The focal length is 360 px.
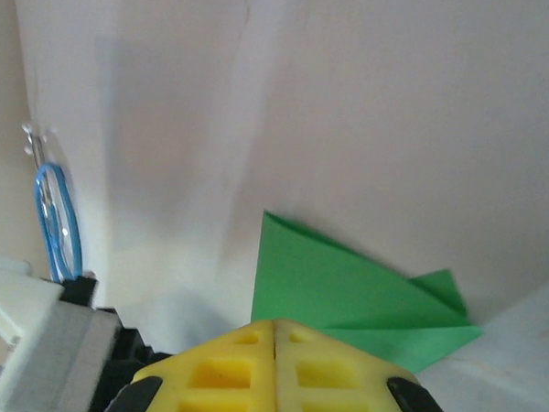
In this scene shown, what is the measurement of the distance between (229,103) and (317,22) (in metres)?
0.06

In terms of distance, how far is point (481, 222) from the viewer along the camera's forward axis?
0.10 meters

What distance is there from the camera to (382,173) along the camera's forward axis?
12.1 cm

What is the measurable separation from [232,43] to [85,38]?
0.757 feet

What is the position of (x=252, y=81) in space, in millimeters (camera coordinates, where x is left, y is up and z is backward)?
(10, 56, -164)

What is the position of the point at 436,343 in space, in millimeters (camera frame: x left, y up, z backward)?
(-52, -44, -114)

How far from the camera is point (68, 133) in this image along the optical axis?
1.352ft

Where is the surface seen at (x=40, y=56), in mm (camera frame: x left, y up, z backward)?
(308, 197, -467)

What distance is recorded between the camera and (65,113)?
1.350ft

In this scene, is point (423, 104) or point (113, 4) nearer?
point (423, 104)

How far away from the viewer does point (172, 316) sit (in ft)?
0.86

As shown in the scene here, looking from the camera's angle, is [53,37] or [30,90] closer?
[53,37]

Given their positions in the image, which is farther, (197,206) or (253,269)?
(197,206)

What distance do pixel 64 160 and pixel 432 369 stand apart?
0.47m

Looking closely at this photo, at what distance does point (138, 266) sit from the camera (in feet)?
0.98

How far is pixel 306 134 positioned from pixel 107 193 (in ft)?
0.84

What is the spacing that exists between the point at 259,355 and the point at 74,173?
1.373ft

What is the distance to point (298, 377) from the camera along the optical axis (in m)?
0.07

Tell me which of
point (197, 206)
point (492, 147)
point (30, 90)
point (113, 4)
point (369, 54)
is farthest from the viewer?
point (30, 90)

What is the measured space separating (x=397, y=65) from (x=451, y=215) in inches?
1.93

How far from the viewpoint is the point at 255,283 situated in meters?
0.18

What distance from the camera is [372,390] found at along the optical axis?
0.196 feet

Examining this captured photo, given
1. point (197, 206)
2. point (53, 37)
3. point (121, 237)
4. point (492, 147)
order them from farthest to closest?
point (53, 37) > point (121, 237) > point (197, 206) > point (492, 147)
